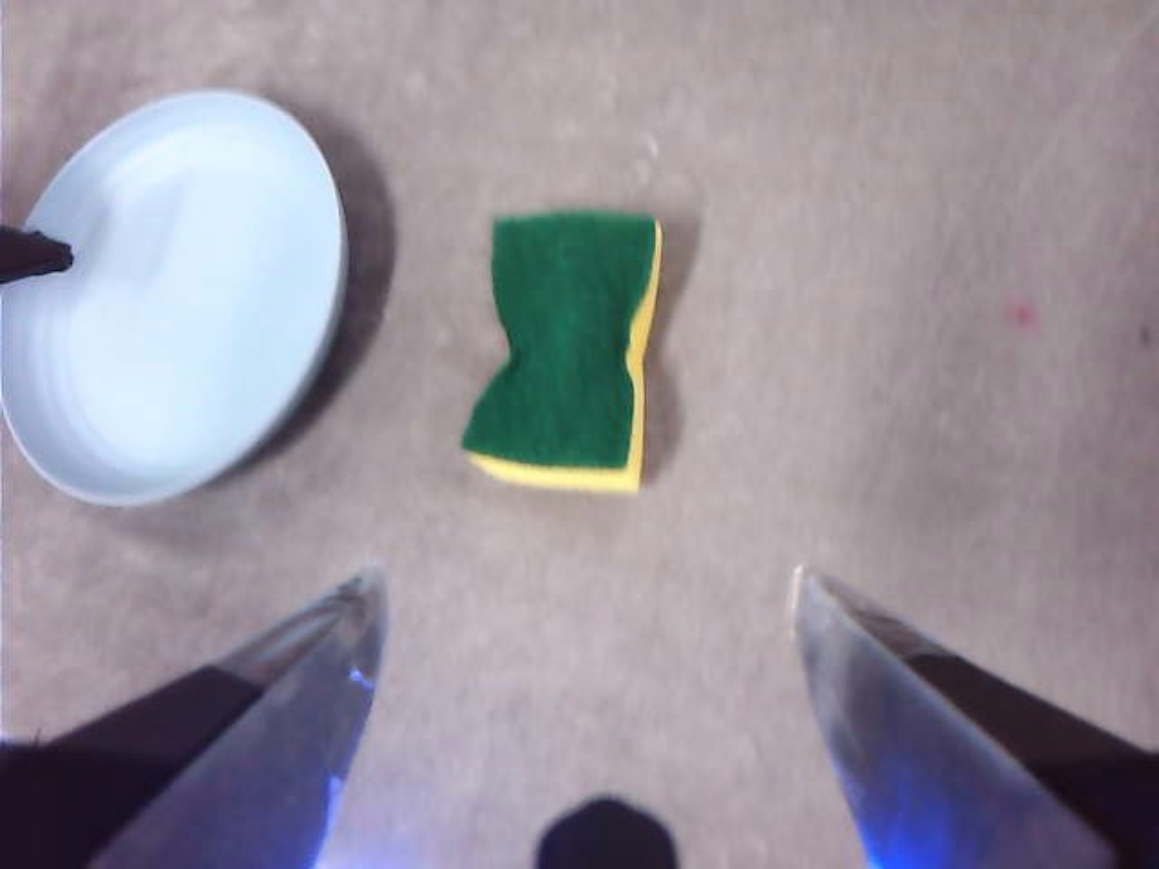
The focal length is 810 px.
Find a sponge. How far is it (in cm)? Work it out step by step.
Pixel: (562, 348)
Opposite edges: (550, 487), (574, 211)
Size in the image = sqrt((574 - 550)**2 + (487 - 211)**2) = 277 px
Actual size ~ 10.6 cm
Depth = focal length * actual size / size in the image = 810 * 10.6 / 277 = 31.0 cm
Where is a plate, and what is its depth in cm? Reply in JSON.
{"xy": [172, 290], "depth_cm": 40.8}
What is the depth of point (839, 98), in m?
0.33
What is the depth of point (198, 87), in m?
0.44
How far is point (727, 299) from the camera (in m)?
0.32
